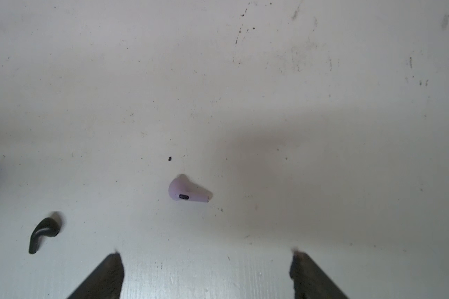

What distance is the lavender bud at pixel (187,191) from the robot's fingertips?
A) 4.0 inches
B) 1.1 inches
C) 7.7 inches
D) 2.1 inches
A)
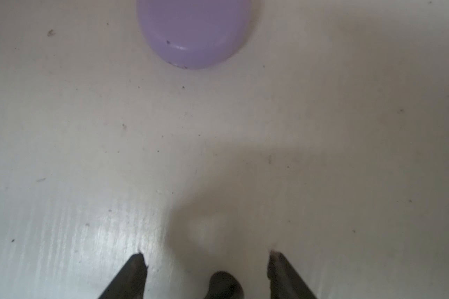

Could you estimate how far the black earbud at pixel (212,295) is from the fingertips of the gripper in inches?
0.8 inches
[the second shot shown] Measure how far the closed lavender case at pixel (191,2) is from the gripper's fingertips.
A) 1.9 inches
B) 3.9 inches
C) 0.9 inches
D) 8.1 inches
B)
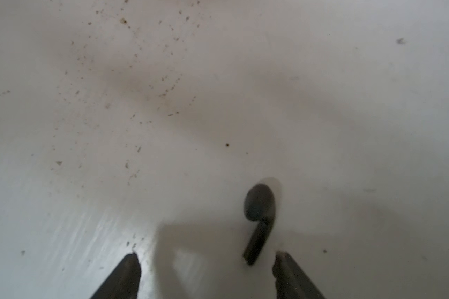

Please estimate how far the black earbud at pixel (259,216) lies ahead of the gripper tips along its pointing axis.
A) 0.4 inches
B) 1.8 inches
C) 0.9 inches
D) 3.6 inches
A)
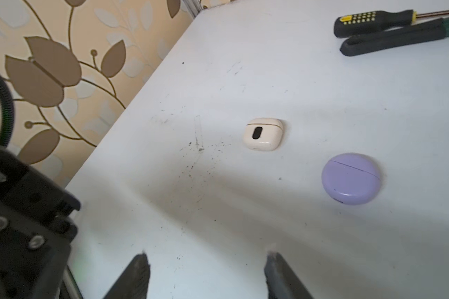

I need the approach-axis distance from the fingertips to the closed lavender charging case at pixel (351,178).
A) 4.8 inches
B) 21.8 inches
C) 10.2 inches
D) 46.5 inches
A)
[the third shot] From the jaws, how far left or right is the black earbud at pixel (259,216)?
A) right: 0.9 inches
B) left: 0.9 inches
A)
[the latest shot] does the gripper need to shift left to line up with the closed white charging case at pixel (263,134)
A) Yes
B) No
B)
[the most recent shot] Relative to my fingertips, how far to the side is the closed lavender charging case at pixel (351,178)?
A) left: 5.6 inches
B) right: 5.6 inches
B)
